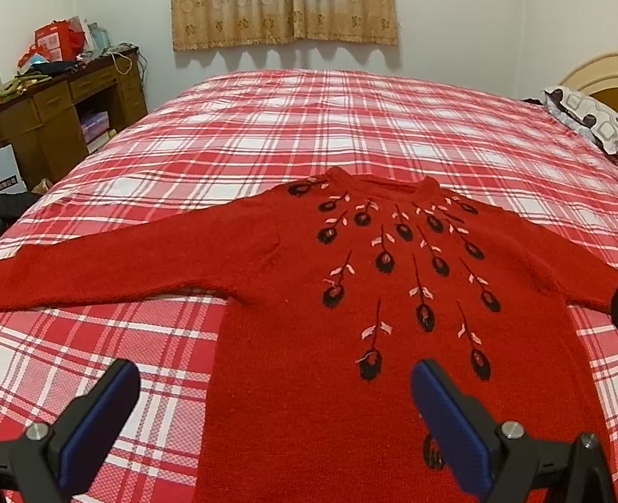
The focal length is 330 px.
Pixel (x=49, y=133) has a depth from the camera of 116.6 centimetres.
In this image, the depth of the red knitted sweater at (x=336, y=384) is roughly 22.2 centimetres.
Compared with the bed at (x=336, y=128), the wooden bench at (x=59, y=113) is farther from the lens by 57.8 centimetres.
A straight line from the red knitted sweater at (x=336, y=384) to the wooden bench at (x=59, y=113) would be 181.5 centimetres long.
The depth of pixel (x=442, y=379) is 9.2 centimetres.
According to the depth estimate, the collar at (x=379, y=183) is 44.3 centimetres from the camera.
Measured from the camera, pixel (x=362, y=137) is 59.2 centimetres away.
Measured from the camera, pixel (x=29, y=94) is 97.3 centimetres away.
